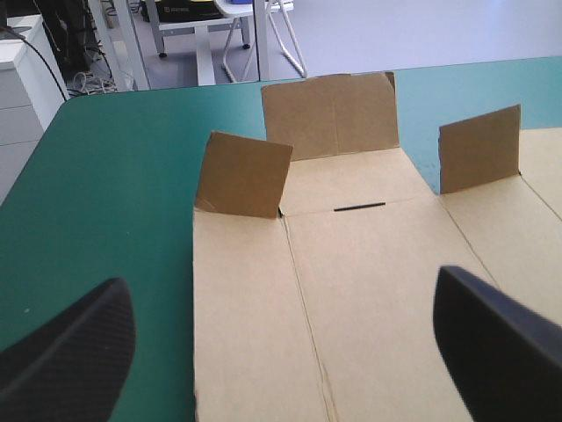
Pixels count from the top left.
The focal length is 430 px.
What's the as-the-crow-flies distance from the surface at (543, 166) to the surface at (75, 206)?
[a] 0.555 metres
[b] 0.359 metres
a

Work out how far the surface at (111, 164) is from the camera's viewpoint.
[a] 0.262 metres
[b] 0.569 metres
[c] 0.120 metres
b

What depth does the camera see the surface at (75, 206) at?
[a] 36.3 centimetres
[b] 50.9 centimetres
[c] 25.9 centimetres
b

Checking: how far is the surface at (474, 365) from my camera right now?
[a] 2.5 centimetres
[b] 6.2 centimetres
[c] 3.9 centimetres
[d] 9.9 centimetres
d

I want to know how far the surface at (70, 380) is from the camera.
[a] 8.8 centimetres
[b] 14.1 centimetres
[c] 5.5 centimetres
a

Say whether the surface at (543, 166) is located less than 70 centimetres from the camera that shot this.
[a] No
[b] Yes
b

